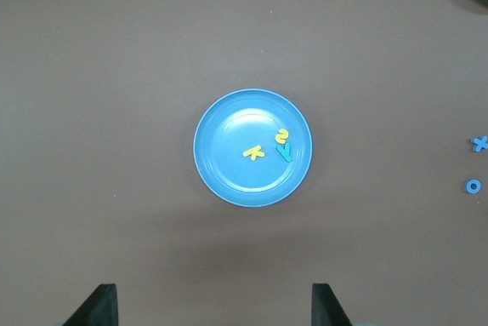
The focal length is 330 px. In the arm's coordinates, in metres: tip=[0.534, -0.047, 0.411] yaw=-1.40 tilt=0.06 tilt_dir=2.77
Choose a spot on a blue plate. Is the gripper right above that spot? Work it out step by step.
Blue plate: pixel (253, 145)
Spot straight below the gripper: (237, 170)
Gap right in the image ~ 0.028 m
Gap up in the image ~ 0.041 m
Image right, in the arm's axes = (cos(yaw), sin(yaw)) = (cos(-1.40), sin(-1.40)) = (0.170, -0.985)
Image up, in the arm's axes = (-sin(yaw), cos(yaw)) = (0.985, 0.170)
Move = gap right * image right + gap up * image up = 0.028 * (0.170, -0.985) + 0.041 * (0.985, 0.170) = (0.045, -0.021) m
Target = tip + move = (0.534, -0.047) + (0.045, -0.021) = (0.579, -0.068) m
Length of the move = sqrt(0.045**2 + (-0.021)**2) = 0.050 m
Lined up (within 0.02 m)? 0.050 >= 0.02, so no
